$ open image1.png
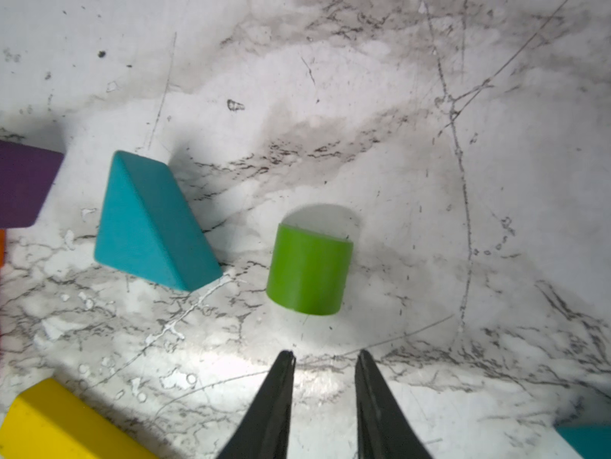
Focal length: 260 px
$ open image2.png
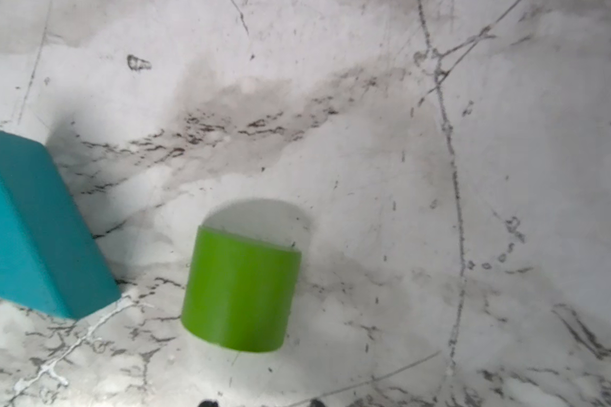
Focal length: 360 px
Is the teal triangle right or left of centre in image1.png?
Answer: Left.
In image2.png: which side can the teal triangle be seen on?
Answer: Left.
